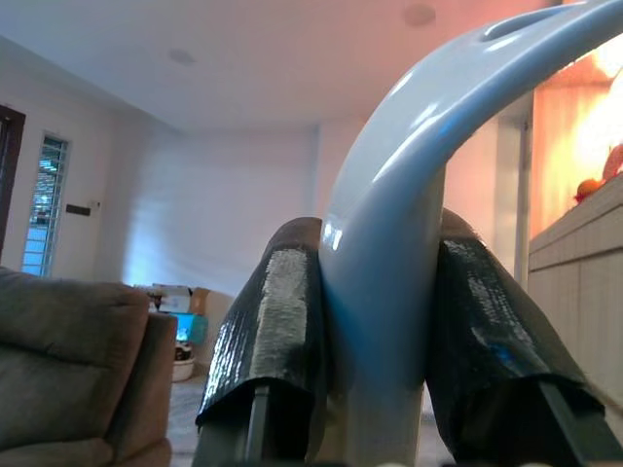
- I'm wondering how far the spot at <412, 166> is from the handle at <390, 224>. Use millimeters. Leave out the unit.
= 9
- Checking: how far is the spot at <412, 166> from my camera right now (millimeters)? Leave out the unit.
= 58
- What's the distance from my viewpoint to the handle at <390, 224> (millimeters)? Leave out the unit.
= 61
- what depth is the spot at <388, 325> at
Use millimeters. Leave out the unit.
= 67
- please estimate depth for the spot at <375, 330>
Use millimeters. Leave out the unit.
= 68
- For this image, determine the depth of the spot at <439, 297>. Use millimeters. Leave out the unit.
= 68
